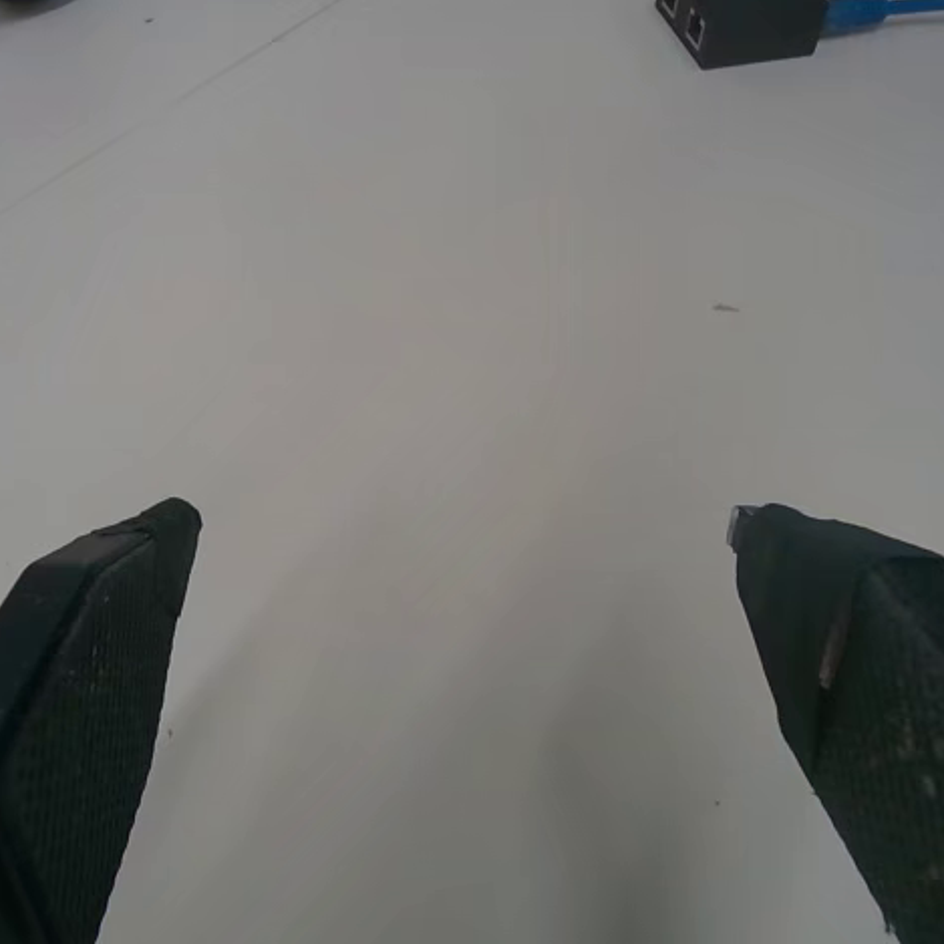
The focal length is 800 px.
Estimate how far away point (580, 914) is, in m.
0.120
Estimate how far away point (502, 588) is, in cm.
16.7
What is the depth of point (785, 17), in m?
0.293
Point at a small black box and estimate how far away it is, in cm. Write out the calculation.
Position in the image: (729, 19)
Edge pixels: (669, 23), (822, 23)
Size in the image = 822 - 669 = 153 px
Actual size ≈ 5.6 cm
Distance from the camera = focal length × actual size / size in the image = 800 × 5.6 / 153 = 29.3 cm
